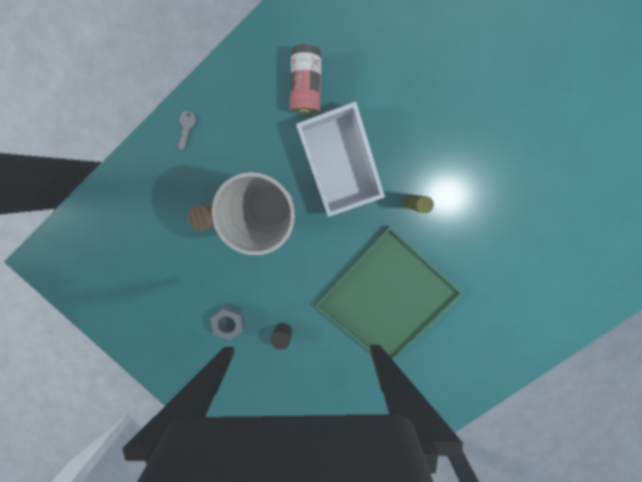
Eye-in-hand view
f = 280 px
In this image, is the nut at (223, 326) over 60 centimetres away from the camera? Return a boolean.
=> false
In this image, is the battery at (305, 78) over 20 centimetres away from the camera? Return a boolean.
=> true
In this image, is the cup at (252, 214) over 80 centimetres away from the camera? Return a boolean.
=> false
In this image, is the tray at (341, 158) over 24 centimetres away from the camera? Return a boolean.
=> true
In this image, is the cylinder at (418, 203) over 50 centimetres away from the camera? Return a boolean.
=> false
In this image, is the cap at (281, 335) over 22 centimetres away from the camera? Return a boolean.
=> true
Would you say the surface at (276, 383) or the surface at (442, 69) is farther from the camera? Tell me briefly.
=> That's the surface at (276, 383).
Q: distance between the surface at (342, 251) and the nut at (223, 326) (centimetres)? Tell me briefly.
=> That's roughly 19.1 centimetres.
